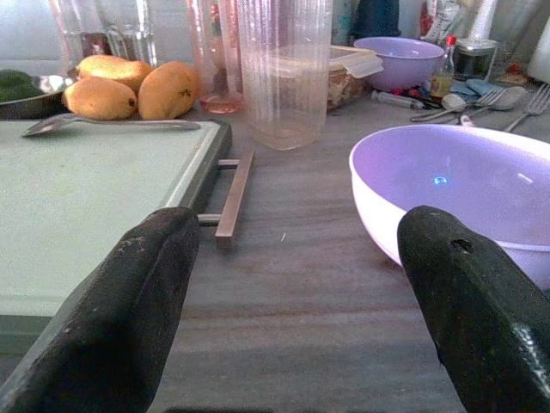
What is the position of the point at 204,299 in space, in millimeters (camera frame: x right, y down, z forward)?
(-41, 53, 195)

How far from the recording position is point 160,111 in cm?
40.9

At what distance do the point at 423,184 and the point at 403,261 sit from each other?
0.167m

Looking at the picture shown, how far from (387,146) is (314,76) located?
14.2 centimetres

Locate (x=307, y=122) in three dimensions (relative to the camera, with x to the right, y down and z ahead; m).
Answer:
(0.031, -0.087, 0.365)

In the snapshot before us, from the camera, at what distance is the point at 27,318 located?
0.530 ft

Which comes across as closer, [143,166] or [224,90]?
[143,166]

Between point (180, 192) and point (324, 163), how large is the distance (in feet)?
0.474

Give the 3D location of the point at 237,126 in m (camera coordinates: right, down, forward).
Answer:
(-0.048, -0.097, 0.426)

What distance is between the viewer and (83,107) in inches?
15.92

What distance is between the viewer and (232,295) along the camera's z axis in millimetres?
197

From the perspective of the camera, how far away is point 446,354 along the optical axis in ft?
0.247

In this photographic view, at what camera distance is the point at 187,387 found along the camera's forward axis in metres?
0.154

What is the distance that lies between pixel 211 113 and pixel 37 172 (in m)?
0.235

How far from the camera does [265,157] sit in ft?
1.155

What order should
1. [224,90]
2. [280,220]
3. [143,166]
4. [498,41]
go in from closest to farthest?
[280,220], [143,166], [224,90], [498,41]

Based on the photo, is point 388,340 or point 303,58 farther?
point 303,58

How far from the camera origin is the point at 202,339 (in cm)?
17.4

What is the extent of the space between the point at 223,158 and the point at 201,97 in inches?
7.11

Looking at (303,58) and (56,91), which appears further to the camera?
(56,91)

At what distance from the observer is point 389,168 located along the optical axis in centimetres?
23.8

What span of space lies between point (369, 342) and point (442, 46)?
611 mm

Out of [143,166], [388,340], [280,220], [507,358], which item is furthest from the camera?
[143,166]
